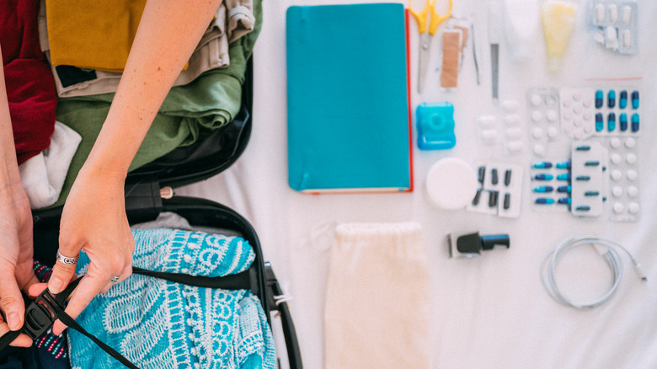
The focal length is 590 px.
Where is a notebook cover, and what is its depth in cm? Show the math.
Location: (349, 99)
Opposite edges: (345, 5), (352, 190)
Size in the image = √((352 - 345)² + (190 - 5)²) = 185 px
True size ≈ 20.4 cm
Depth = focal length × true size / size in the image = 590 × 20.4 / 185 = 65.1 cm
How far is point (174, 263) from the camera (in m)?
0.559
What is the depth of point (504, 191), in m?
0.668
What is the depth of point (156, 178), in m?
0.607
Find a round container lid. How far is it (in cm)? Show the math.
Location: (451, 184)
Opposite edges: (444, 158), (459, 208)
Size in the image = √((459 - 444)² + (208 - 158)²) = 52 px
True size ≈ 5.7 cm
Depth = focal length × true size / size in the image = 590 × 5.7 / 52 = 64.7 cm
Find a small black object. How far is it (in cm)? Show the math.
Location: (475, 243)
Opposite edges: (450, 247), (510, 240)
Size in the image = √((510 - 450)² + (247 - 240)²) = 60 px
True size ≈ 6.7 cm
Depth = focal length × true size / size in the image = 590 × 6.7 / 60 = 65.9 cm
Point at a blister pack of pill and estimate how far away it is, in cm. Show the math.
Location: (623, 179)
Opposite edges: (622, 137), (625, 221)
Size in the image = √((625 - 622)² + (221 - 137)²) = 84 px
True size ≈ 9.6 cm
Depth = focal length × true size / size in the image = 590 × 9.6 / 84 = 67.4 cm
